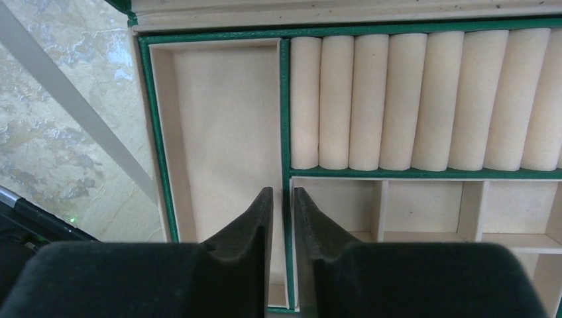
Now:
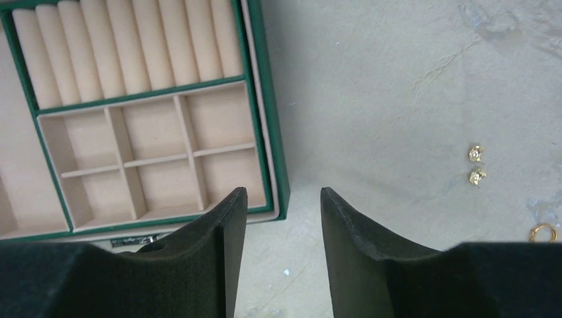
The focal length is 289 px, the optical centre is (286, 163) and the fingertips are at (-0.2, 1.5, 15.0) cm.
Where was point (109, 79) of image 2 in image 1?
[401, 147]
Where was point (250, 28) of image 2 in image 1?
out of view
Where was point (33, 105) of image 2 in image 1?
[288, 162]
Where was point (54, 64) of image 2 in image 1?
[330, 116]
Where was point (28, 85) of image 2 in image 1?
[288, 137]
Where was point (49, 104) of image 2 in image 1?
[309, 164]
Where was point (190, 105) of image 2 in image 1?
[490, 189]
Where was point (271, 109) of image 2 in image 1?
out of view
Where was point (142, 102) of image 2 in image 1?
[436, 180]
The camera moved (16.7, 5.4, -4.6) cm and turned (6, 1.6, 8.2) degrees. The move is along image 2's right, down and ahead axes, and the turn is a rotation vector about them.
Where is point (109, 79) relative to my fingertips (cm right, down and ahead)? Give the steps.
Same point in image 1: (401, 147)
Lens distortion: small
Without the rotation = (401, 147) rotated by (-6, -1.6, -8.2) degrees = (390, 162)
Parallax in x = 390 - 109 = 281 px
Pixels from centre = 390 - 286 = 104 px
Depth = (focal length * move right - pixels from centre * move ahead) / parallax = (289 * 16.7 - 104 * (-4.6)) / 281 = (4826.3 - (-478.4)) / 281 = 5304.7 / 281 = 18.9 cm
Right of the camera ≈ -11.8 cm
Down from the camera ≈ -5.6 cm
From the fingertips = (right, down, depth) - fingertips = (-11.8, -5.6, 18.9) - (-0.2, 1.5, 15.0) = (-11.6, -7.1, 3.9) cm
Would the fingertips close on that exact spot? no
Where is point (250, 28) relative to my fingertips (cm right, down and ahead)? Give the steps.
Same point in image 1: out of view, so can't triangulate
Estimated depth ≈ 17.3 cm
Right of the camera = (x - centre x) * depth / focal length = (250 - 286) * 17.3 / 289 = -2.2 cm
Down from the camera = (y - centre y) * depth / focal length = (28 - 163) * 17.3 / 289 = -8.1 cm
From the fingertips = (right, down, depth) - fingertips = (-2.2, -8.1, 17.3) - (-0.2, 1.5, 15.0) = (-2.0, -9.6, 2.3) cm
Would the fingertips close on that exact spot? no
